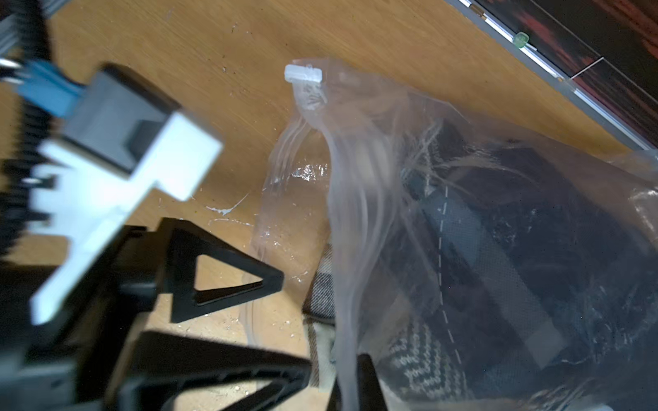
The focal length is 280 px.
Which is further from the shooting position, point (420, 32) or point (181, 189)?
point (420, 32)

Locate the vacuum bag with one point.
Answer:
[526, 207]

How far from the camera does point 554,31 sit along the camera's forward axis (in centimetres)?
40.9

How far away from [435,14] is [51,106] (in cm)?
48.6

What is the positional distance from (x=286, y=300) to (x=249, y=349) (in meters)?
0.22

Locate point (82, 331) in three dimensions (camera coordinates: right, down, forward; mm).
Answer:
(-86, 41, 102)

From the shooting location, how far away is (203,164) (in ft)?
0.37

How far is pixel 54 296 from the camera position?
0.342 ft

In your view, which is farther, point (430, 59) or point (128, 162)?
point (430, 59)

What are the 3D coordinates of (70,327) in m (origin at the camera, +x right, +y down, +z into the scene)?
(-0.092, 0.040, 0.104)

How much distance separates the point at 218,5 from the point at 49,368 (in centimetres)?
43.7

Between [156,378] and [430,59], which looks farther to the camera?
[430,59]

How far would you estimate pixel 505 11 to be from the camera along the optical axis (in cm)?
43.6

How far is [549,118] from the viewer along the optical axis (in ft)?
1.36

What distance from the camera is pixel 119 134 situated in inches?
4.02

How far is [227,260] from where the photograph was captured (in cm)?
19.7

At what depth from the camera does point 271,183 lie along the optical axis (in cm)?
36.1

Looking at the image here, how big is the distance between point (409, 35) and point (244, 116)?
0.27m
